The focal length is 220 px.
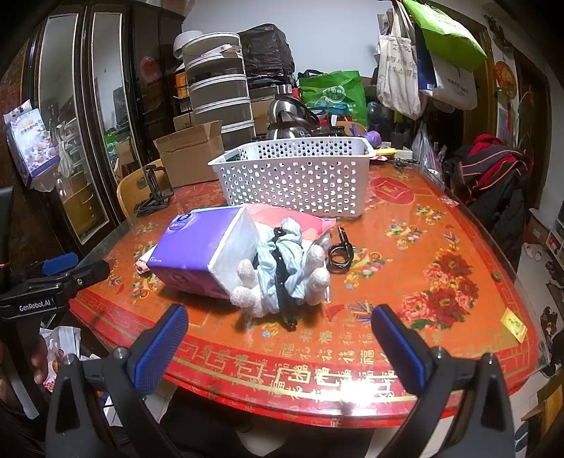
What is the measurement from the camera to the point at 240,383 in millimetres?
177

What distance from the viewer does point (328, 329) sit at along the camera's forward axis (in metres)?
0.217

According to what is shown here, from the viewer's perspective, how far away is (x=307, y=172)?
0.338 metres

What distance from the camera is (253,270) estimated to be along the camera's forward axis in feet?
0.702

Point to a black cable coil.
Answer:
(338,252)

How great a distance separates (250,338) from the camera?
221 mm

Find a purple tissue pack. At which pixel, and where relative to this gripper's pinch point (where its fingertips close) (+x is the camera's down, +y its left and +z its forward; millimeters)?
(201, 252), offset (-26, 82, 87)

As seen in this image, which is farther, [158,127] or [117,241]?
[158,127]

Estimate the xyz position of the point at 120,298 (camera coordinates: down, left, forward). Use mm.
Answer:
(96, 273, 288)

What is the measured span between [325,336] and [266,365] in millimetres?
69

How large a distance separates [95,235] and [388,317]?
44.06 inches

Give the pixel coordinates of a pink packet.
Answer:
(282, 215)

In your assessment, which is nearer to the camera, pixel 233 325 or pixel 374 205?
pixel 233 325

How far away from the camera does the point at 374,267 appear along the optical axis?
0.282 m

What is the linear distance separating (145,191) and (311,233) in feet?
2.493

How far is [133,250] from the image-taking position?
408mm

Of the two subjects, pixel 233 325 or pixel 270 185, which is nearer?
pixel 233 325

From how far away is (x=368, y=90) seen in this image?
1.028 meters

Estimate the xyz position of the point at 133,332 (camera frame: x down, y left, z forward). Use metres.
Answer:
(0.125, 0.203, 0.233)

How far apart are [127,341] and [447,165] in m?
1.197

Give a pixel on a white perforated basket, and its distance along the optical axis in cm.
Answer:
(296,176), 34.7 cm
